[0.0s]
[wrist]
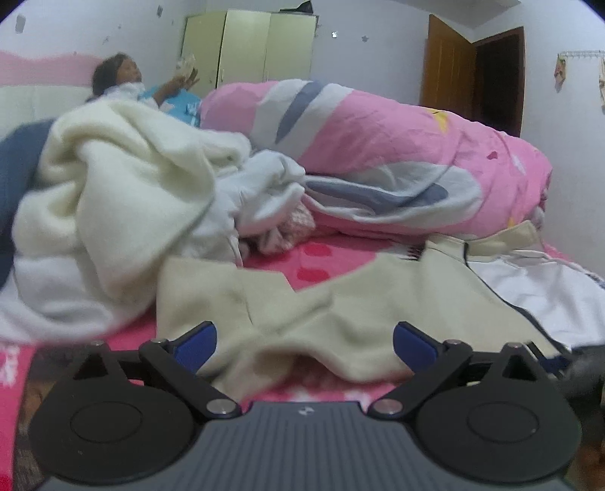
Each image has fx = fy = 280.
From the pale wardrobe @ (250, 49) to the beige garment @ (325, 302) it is 226.3 centimeters.
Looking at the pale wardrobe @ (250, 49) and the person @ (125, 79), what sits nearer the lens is the person.
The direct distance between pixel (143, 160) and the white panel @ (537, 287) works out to 64.2 centimeters.
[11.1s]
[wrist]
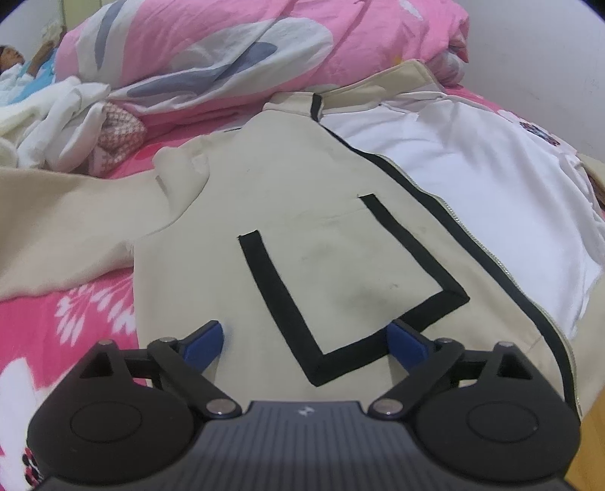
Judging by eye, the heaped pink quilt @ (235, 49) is 32.0 centimeters from the camera.
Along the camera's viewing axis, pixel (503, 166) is 25.7 centimeters out.
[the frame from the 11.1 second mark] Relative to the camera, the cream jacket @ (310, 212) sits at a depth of 21.9 centimeters.
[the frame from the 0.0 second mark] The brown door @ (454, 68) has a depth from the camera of 191.5 centimeters.
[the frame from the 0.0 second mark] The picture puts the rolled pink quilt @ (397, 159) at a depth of 43.7 centimeters.
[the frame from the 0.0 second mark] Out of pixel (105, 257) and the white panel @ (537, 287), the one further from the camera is the white panel @ (537, 287).
